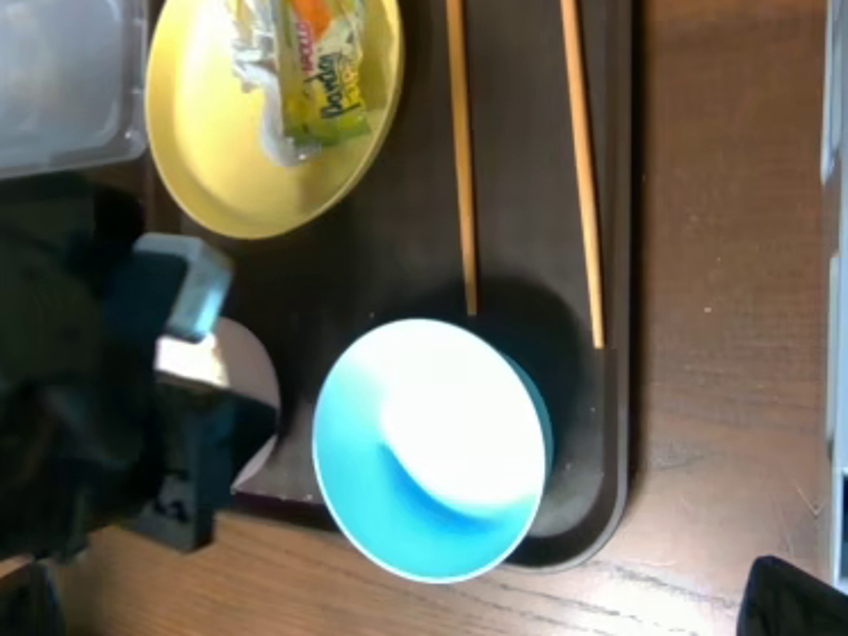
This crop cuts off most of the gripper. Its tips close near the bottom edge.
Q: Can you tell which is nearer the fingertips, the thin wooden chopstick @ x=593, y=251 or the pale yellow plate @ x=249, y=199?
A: the thin wooden chopstick
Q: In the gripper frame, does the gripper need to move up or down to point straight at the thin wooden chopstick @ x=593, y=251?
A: down
